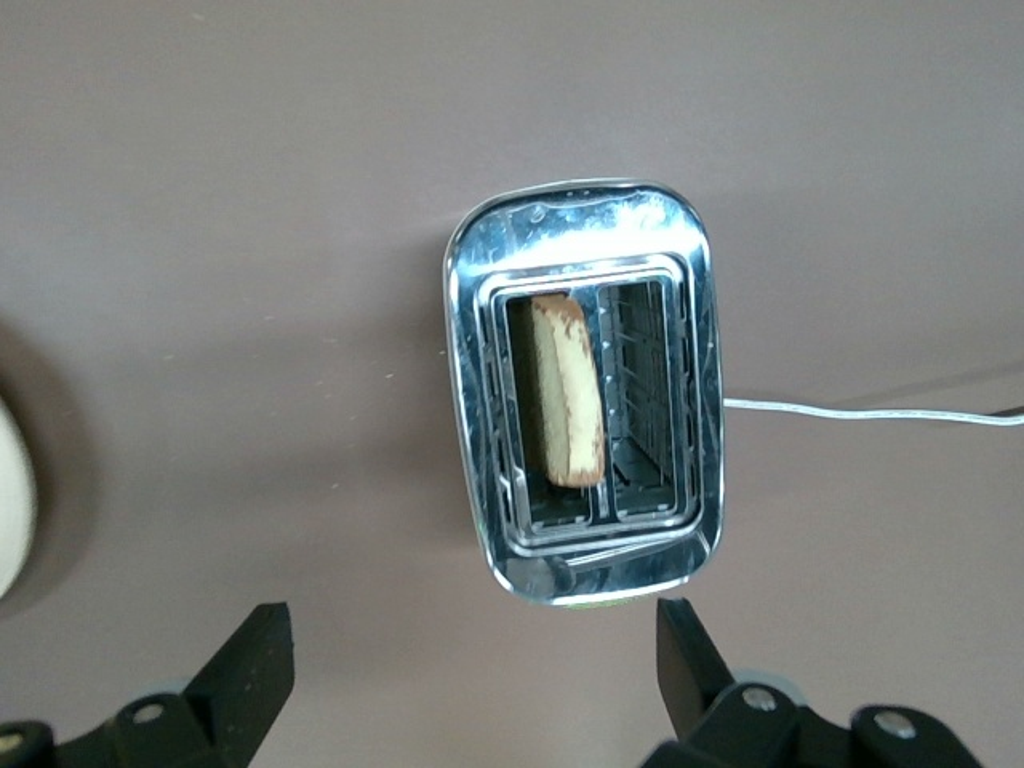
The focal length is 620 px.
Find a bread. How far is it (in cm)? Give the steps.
Position in the image: (567, 392)
Opposite edges: (559, 295), (576, 486)
Span in pixels = √((576 − 559)² + (486 − 295)²) = 192 px
Real span ≈ 10.3 cm
Distance = focal length × real span / span in pixels = 620 × 10.3 / 192 = 33.3 cm
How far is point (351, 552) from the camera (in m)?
0.555
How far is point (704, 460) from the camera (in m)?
0.370
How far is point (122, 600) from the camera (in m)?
0.549
